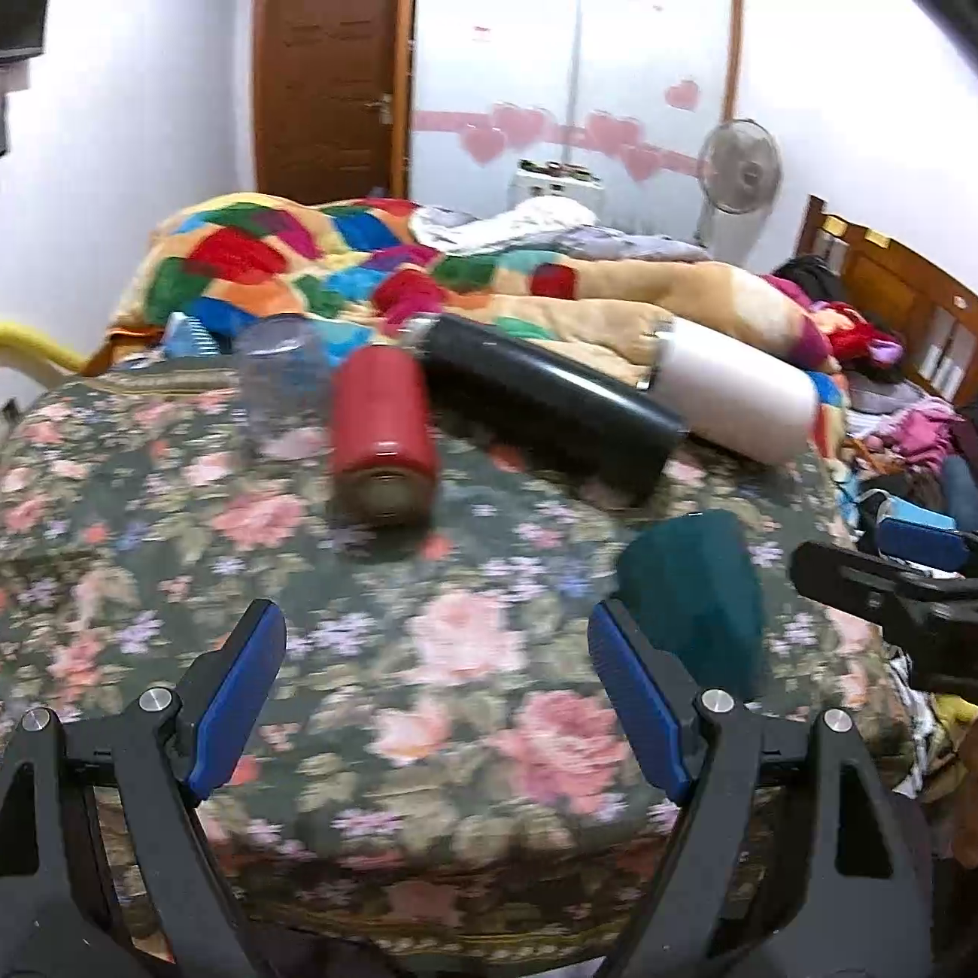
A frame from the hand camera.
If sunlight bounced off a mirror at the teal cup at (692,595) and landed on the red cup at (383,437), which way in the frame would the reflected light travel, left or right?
left
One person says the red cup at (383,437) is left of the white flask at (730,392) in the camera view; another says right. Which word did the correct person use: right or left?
left
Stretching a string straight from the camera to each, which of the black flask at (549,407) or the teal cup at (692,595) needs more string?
the black flask
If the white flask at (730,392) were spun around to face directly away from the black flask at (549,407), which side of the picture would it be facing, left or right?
right
